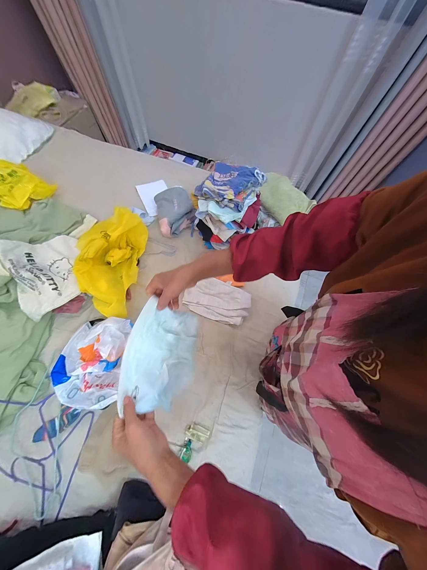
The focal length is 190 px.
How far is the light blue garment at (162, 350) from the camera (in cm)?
45.9
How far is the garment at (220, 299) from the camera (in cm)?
73.0
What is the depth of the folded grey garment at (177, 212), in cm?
84.7
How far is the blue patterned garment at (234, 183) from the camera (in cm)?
65.1
